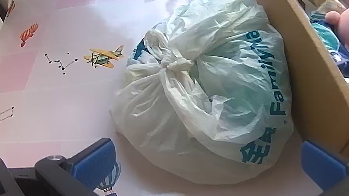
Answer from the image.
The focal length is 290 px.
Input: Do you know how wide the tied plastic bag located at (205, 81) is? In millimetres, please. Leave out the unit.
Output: 201
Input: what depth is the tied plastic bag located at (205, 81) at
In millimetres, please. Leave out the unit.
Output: 301
